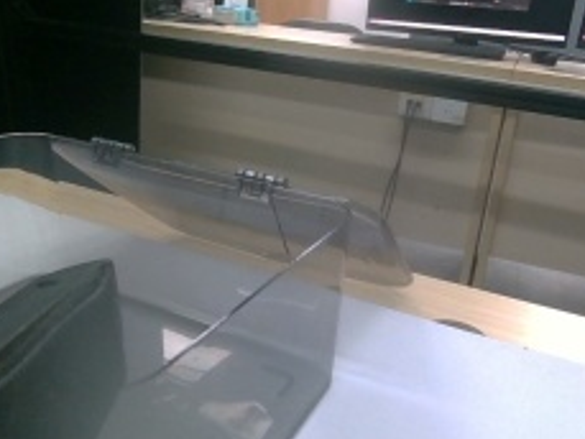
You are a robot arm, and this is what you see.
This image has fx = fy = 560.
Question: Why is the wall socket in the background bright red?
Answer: It isn't red; it's whitish.

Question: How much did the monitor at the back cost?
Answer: I can't tell its price from a photo.

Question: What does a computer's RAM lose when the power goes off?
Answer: The data stored in it.

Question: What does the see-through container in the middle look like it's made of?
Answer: It looks like smoky, transparent plastic.

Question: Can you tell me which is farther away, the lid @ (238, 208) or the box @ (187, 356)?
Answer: lid

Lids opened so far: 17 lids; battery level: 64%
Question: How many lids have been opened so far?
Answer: 17 lids

